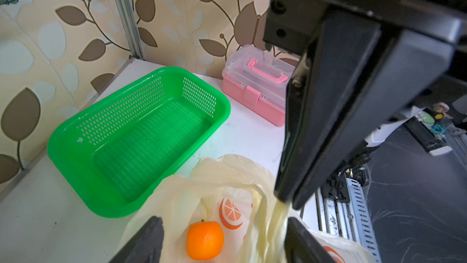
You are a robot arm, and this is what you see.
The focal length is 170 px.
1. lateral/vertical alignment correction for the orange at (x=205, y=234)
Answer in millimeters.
Left by 36 millimetres / down by 230 millimetres
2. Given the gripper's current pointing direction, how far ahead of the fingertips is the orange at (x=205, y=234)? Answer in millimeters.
146 millimetres
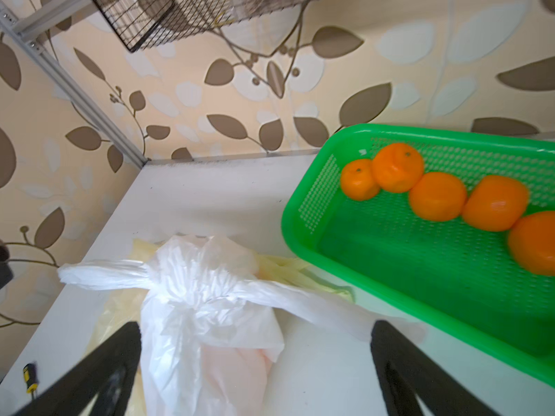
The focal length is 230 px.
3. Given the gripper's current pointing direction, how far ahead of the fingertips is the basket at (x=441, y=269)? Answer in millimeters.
203 millimetres
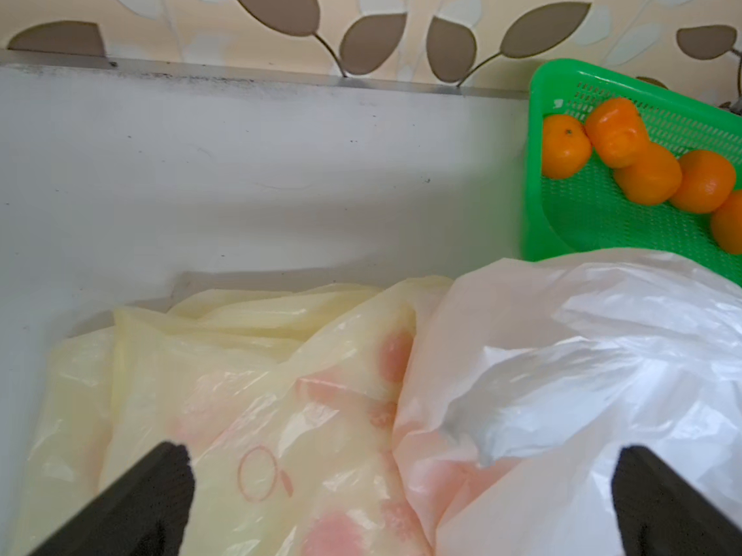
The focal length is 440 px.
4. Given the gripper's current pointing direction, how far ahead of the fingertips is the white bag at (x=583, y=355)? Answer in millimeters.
99 millimetres
